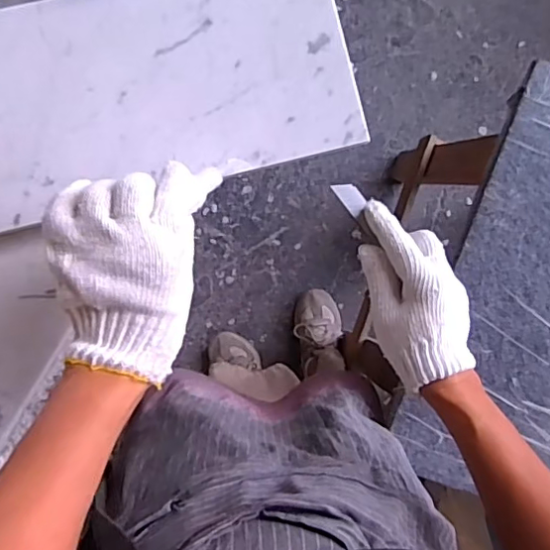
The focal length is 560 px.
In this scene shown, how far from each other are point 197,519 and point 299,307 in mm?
845

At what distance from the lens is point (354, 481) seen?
1.400 ft

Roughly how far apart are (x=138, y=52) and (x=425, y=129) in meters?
0.927

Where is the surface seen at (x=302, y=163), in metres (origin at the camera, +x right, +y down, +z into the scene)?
(0.070, -0.247, 1.274)

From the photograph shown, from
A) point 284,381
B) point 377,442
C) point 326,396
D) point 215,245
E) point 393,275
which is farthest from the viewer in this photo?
point 215,245

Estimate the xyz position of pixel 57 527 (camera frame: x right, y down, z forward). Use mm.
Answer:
(-117, 141, 330)

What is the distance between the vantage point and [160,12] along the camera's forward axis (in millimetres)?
453

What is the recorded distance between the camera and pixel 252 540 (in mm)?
371

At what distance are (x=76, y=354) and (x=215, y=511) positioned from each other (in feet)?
0.490

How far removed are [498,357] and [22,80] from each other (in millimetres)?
537

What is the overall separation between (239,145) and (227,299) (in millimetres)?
839

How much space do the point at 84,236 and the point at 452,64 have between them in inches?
44.03

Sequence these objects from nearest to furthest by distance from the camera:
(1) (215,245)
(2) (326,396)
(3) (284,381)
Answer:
(2) (326,396) < (3) (284,381) < (1) (215,245)

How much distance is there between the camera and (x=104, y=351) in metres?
0.376

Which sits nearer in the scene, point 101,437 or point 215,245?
point 101,437

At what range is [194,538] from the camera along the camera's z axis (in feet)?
1.245

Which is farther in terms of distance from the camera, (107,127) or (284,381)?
(284,381)

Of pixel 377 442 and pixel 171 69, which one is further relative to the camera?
pixel 377 442

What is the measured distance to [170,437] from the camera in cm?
57.6

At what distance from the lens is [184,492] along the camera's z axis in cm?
45.1

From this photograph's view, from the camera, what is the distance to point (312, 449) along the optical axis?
0.533 metres

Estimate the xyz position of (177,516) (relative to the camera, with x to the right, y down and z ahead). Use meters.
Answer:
(-0.069, 0.181, 0.426)

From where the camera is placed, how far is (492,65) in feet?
4.050
